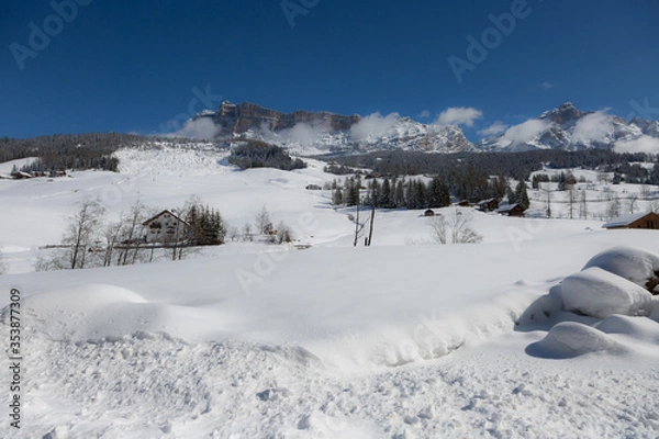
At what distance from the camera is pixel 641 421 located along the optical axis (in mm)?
4027

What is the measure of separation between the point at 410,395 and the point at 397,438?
0.95m

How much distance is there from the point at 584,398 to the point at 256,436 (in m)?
4.55

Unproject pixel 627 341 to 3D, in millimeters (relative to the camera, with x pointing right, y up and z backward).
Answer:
(5403, -2219, -5820)

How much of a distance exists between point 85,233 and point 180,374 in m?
35.3

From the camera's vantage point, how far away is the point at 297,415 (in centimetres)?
449

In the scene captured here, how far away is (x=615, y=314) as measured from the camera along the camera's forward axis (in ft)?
23.8

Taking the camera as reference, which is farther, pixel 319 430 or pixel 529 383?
pixel 529 383

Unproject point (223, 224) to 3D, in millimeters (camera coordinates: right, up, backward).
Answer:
(-21240, -990, -64375)

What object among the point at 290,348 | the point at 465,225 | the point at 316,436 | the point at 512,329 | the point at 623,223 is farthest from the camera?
the point at 465,225

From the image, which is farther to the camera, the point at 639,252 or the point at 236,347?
the point at 639,252

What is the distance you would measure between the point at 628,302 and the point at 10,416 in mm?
11927

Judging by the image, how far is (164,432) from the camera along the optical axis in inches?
166

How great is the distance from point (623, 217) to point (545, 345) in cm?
5534

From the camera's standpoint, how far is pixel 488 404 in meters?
4.57

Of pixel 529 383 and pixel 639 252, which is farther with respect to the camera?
pixel 639 252

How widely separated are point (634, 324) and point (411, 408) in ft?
16.7

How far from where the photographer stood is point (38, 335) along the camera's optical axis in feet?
23.4

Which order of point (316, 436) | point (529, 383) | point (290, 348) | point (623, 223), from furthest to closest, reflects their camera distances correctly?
point (623, 223) > point (290, 348) > point (529, 383) > point (316, 436)

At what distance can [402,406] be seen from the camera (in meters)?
4.64

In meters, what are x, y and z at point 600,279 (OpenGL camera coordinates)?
(6.55, -1.45, -7.78)

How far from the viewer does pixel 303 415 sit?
447 centimetres

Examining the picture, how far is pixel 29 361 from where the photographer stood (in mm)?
6363
